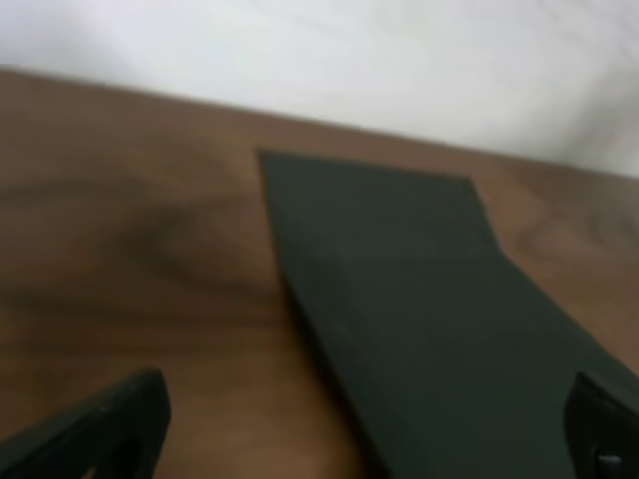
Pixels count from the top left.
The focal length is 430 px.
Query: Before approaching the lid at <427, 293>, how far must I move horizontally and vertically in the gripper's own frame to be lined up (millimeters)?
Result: 44 mm to the right; 92 mm down
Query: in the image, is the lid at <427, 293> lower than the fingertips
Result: no
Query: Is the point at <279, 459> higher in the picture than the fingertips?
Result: no
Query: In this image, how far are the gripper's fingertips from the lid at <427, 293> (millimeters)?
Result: 208 mm
